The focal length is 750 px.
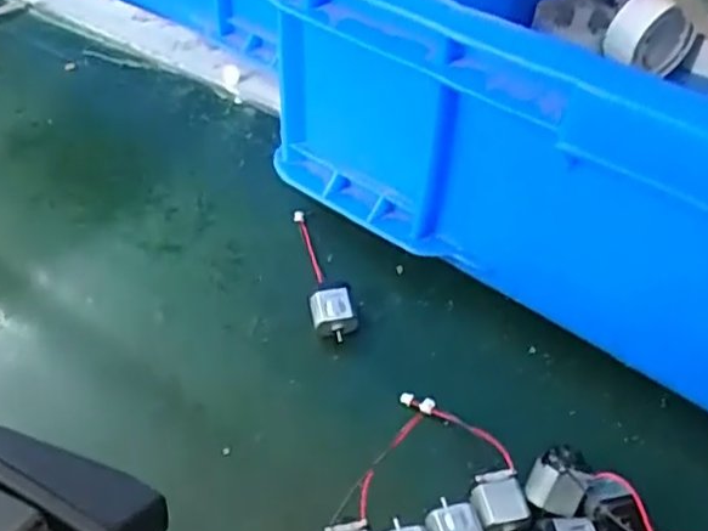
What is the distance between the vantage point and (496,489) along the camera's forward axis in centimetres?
28.5

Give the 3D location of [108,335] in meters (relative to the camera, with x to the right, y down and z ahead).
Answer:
(-0.117, 0.034, 0.353)

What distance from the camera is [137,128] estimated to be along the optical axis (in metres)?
0.45

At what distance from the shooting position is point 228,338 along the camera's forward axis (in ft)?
1.13

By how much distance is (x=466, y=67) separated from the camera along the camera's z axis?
28.2cm

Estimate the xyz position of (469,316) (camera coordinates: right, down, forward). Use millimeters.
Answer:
(54, 24, 355)

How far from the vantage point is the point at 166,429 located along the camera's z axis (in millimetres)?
315

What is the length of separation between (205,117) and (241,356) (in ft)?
0.58

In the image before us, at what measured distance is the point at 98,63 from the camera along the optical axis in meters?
0.50

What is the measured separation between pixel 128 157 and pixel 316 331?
0.17m

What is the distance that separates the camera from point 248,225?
40.3 cm

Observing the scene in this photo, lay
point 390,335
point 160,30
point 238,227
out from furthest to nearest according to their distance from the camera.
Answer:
point 160,30 → point 238,227 → point 390,335

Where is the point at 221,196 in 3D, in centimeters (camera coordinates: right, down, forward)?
(-7.4, -3.8, 41.7)

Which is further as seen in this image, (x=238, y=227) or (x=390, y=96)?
(x=238, y=227)

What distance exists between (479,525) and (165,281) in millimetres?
188

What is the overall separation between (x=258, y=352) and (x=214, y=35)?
0.25 metres

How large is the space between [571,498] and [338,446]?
0.09 metres

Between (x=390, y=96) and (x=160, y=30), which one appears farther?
(x=160, y=30)

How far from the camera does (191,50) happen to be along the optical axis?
1.663 feet

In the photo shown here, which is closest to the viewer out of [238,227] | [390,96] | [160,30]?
[390,96]

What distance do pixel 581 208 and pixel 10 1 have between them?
44.9cm

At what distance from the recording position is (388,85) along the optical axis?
1.024 ft

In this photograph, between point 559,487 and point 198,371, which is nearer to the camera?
point 559,487
